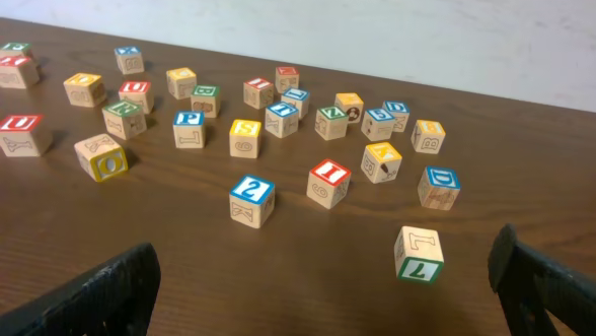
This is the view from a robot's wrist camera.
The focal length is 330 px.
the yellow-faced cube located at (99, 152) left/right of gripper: Left
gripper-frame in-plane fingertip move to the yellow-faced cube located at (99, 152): 20.1 cm to the left, then 5.2 cm down
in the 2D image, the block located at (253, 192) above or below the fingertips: Above
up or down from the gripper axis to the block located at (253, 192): Down
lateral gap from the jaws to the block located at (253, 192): 5.8 cm to the left
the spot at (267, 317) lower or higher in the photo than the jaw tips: Lower
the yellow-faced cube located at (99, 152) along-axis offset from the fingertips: 19.4 cm
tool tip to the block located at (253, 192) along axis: 16.7 cm
